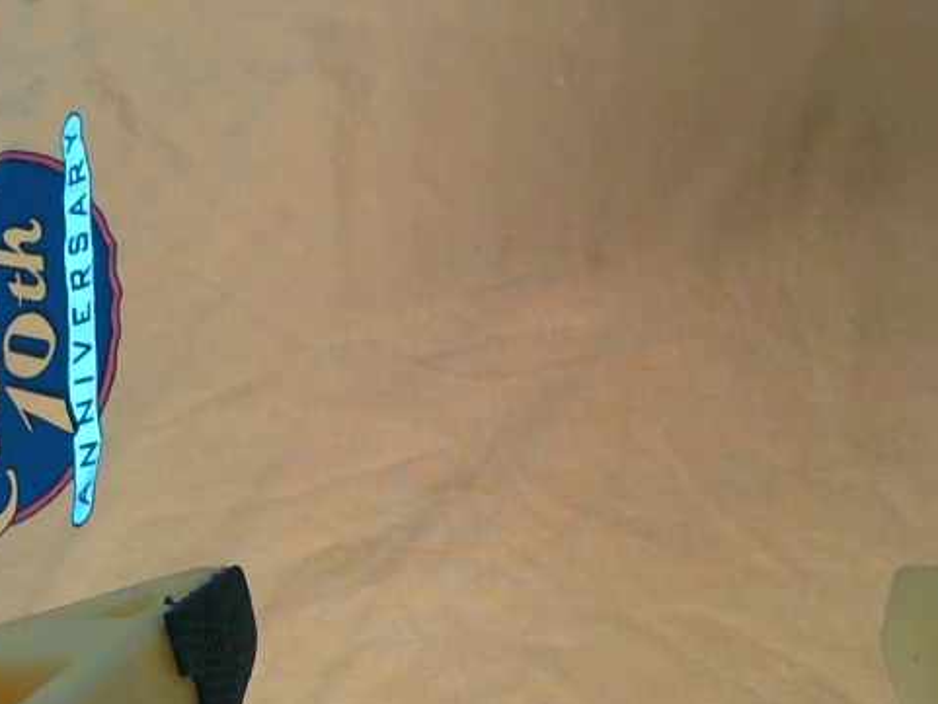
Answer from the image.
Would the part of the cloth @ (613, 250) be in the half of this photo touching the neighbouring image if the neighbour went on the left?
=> no
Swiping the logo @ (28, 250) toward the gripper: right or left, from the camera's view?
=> right
